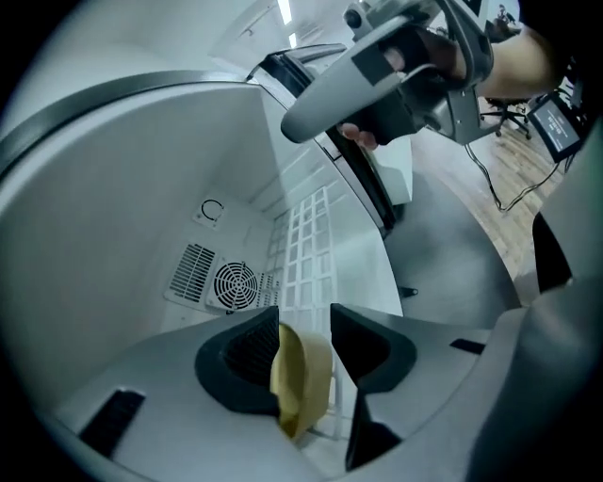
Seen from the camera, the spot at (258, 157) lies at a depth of 22.1 centimeters.
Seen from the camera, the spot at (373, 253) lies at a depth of 35.5 centimeters.
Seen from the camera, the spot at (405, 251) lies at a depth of 34.3 centimeters.
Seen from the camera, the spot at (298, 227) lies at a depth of 26.7 centimeters.
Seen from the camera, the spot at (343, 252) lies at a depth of 41.4 centimeters.
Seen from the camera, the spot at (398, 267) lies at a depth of 33.8 centimeters.
